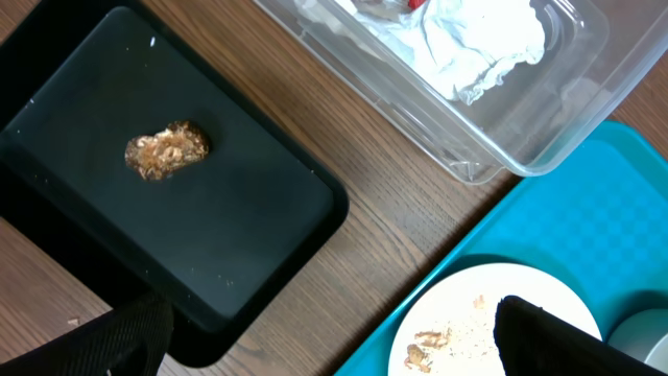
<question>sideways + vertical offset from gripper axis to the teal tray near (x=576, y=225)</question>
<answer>right: 22.3 centimetres, then down: 9.4 centimetres</answer>
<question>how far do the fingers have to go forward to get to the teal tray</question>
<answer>19.4 centimetres</answer>
